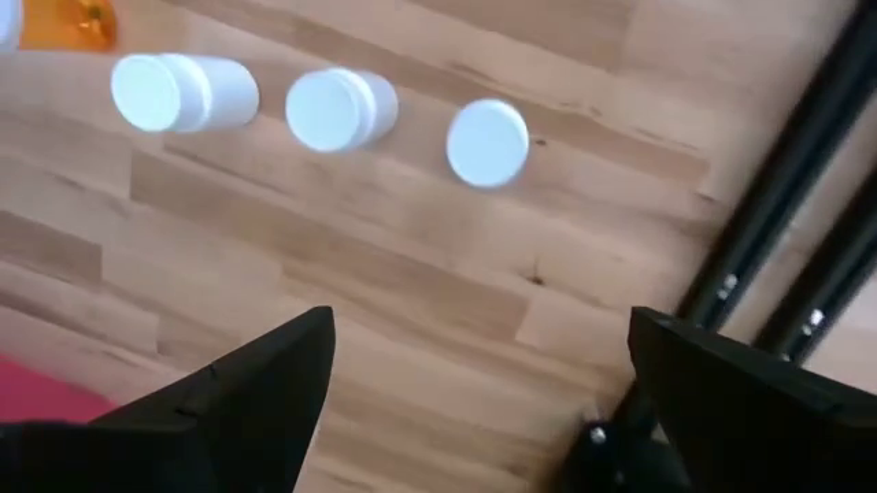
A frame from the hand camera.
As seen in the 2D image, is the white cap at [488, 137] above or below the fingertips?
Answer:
In the 2D image, the white cap at [488, 137] is above the fingertips.
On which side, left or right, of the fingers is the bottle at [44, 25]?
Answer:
Left for the bottle at [44, 25].
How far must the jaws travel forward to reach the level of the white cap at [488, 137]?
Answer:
Approx. 10.6 cm.
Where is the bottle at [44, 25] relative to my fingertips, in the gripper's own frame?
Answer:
The gripper should go 22.0 cm left, 8.3 cm up and 15.9 cm forward.
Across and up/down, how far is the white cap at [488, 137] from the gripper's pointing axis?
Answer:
Move 0.8 cm right and 3.2 cm up.
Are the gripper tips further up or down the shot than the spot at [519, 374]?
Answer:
The gripper tips are further up in the shot.
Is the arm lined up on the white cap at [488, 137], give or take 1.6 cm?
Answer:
No.
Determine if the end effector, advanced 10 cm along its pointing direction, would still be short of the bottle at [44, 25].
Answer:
Yes.
